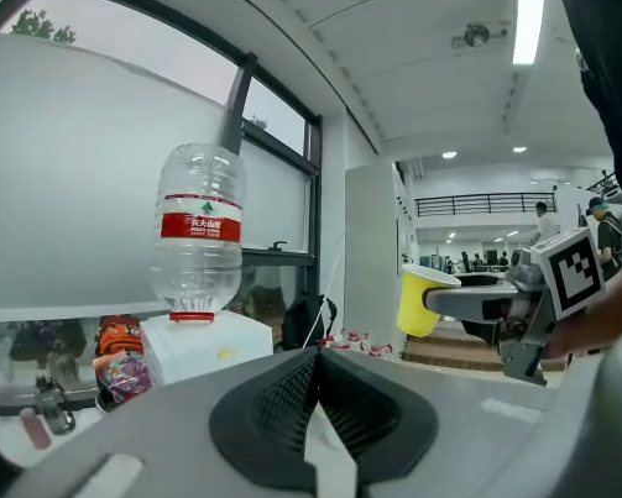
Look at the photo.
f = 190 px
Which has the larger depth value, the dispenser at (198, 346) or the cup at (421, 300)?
The dispenser is farther.

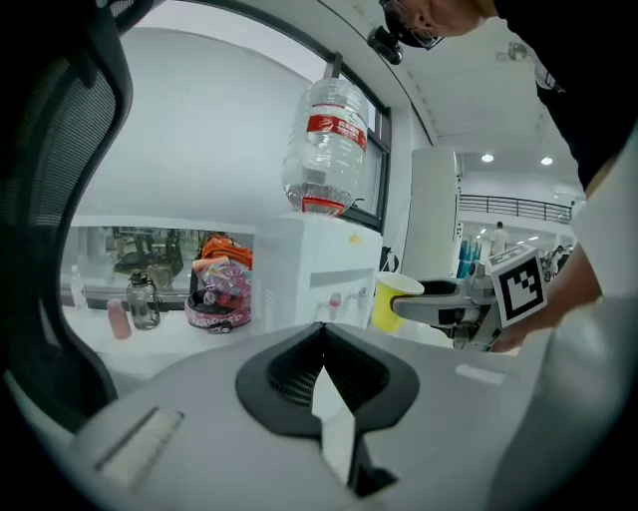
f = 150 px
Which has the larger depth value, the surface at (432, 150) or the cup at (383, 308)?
The surface at (432, 150) is farther.

